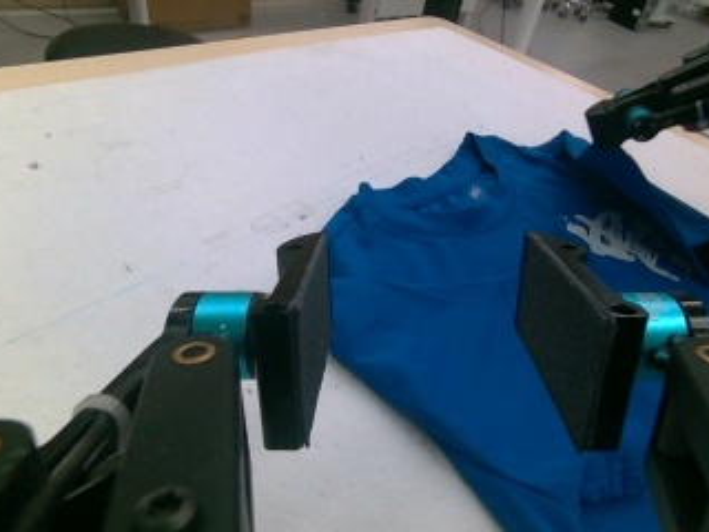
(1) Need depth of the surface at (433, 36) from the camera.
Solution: 582 millimeters
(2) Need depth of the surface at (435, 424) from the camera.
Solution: 188 millimeters
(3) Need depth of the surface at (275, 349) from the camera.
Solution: 78 millimeters
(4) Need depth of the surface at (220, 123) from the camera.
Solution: 345 millimeters
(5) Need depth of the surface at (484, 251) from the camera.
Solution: 277 millimeters
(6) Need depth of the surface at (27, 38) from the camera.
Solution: 1848 millimeters
